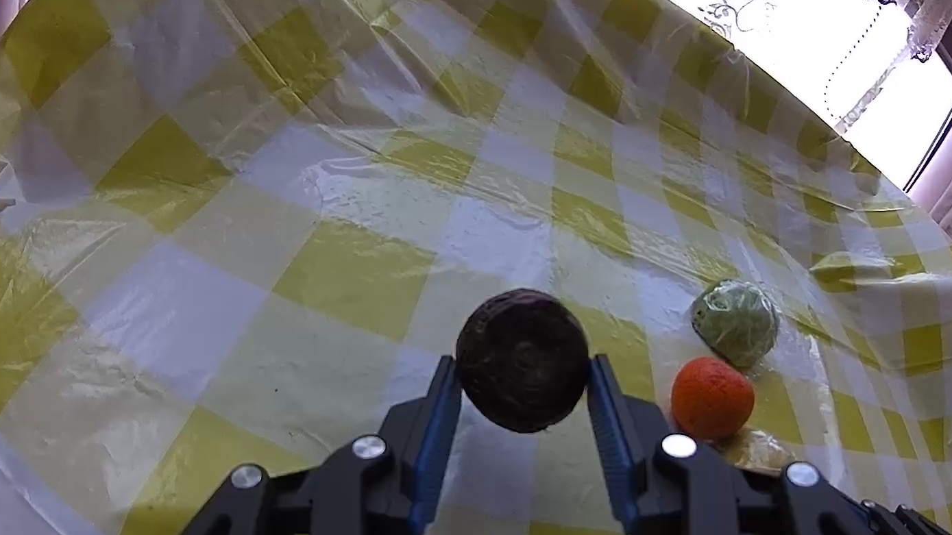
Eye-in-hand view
<question>To place the yellow-checked plastic cloth at (286, 120) at the dark brown wrinkled fruit at (521, 349), which direction across the image would it travel, left or right?</question>
<answer>right</answer>
<question>Direction check: does moving the dark brown wrinkled fruit at (521, 349) to the orange at (712, 395) mean going left or right in the image?</question>
<answer>right</answer>
<question>Fingers open to 0.02 meters. Is the dark brown wrinkled fruit at (521, 349) narrow enough for them? (yes/no)</question>
<answer>no</answer>
